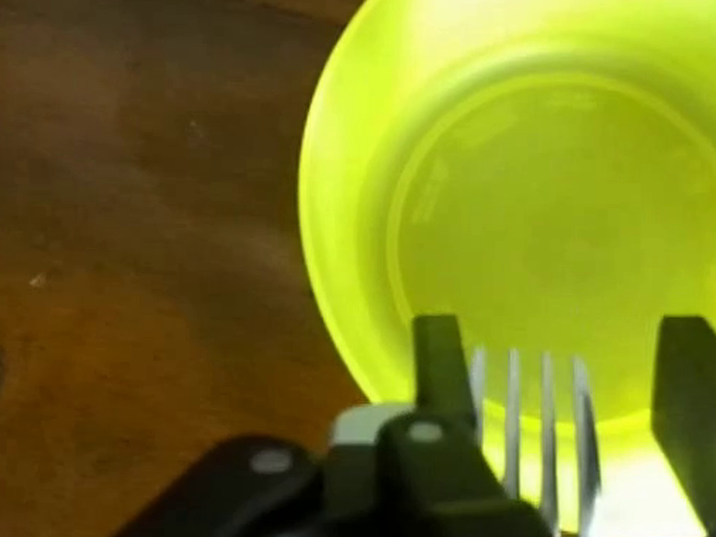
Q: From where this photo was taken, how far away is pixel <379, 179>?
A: ~22.1 centimeters.
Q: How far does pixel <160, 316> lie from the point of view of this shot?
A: ~22.5 centimeters.
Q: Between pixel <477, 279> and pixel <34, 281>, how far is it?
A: ~9.6 centimeters.
